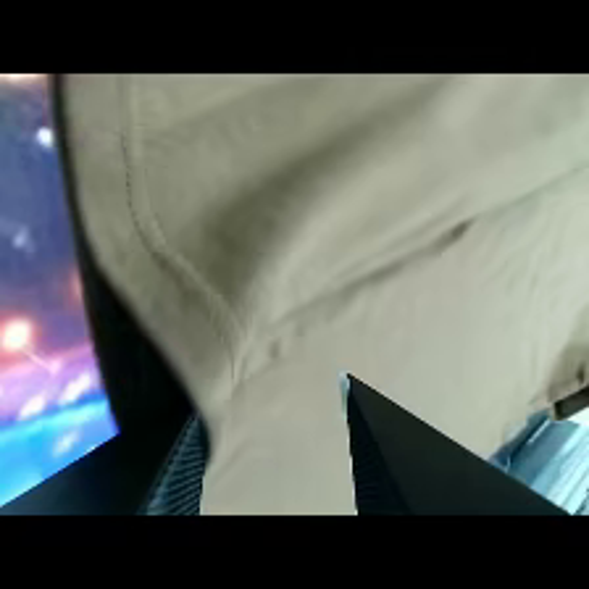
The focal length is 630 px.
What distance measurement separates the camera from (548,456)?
0.616 metres

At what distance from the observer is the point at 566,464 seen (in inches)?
26.01

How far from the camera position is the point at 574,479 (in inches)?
27.45

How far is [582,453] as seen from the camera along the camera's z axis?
2.257ft
